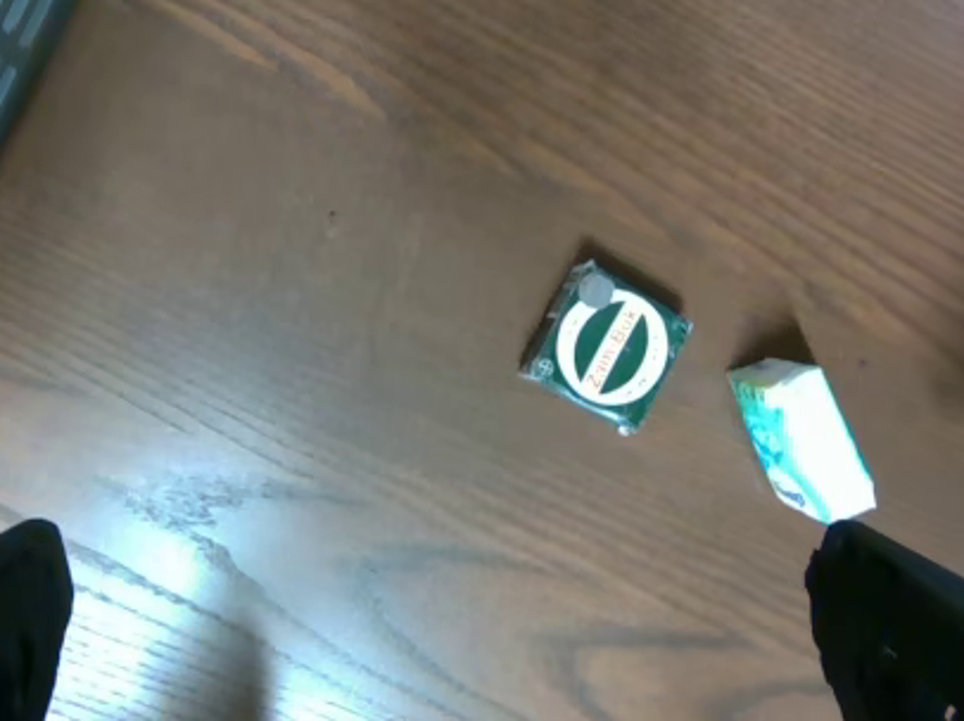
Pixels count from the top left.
[INFO] the green packet width: 6.5 centimetres
[INFO] viewer distance to the green packet: 37.7 centimetres
